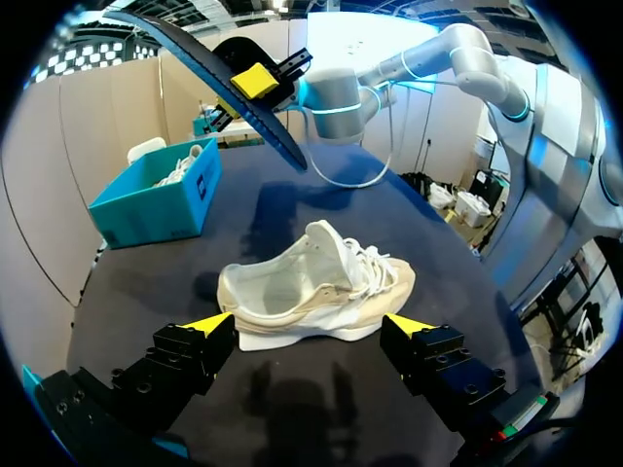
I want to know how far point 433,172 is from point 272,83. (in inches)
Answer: around 110.6 inches
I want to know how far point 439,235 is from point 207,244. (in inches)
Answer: around 21.6 inches
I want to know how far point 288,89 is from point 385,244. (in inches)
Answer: around 13.7 inches
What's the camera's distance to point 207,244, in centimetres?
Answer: around 39.8 centimetres
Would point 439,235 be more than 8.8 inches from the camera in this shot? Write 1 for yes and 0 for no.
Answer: 1
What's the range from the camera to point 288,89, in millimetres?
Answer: around 186 millimetres
